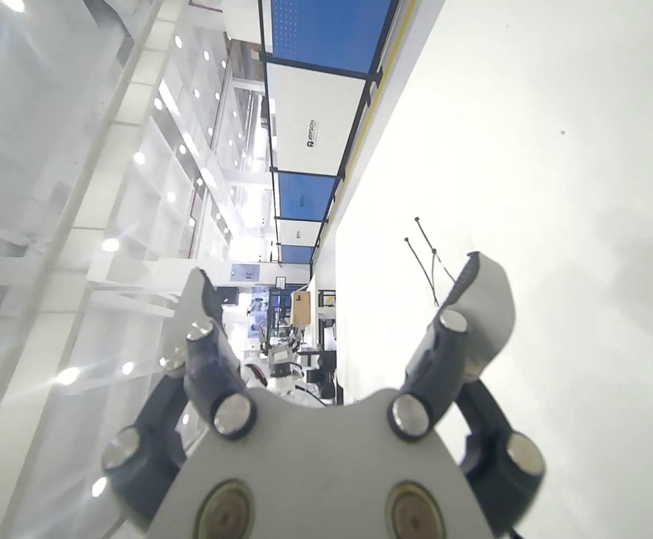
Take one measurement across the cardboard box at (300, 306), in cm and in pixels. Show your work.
Real size ≈ 27.6 cm
Edges: (300, 291), (300, 324)
Size in pixels = 324 − 291 = 33 px
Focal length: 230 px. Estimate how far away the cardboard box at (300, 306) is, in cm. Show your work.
Distance from the camera = focal length × real size / size in pixels = 230 × 27.6 / 33 = 192.4 cm
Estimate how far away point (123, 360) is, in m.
4.434
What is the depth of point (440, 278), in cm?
30.3
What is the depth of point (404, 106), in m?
0.394
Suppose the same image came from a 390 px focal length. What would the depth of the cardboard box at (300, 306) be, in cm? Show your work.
Distance from the camera = focal length × real size / size in pixels = 390 × 27.6 / 33 = 326.2 cm
